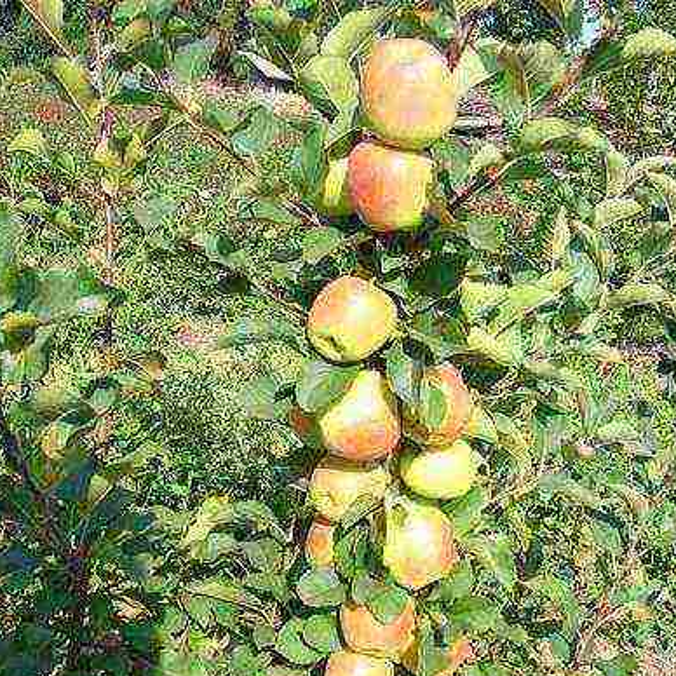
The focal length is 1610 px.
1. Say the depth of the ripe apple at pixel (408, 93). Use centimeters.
110.4 cm
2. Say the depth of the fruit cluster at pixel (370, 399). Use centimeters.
124.0 cm
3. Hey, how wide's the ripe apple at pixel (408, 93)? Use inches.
3.1 in
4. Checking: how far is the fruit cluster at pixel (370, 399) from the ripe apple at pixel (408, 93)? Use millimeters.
251 mm
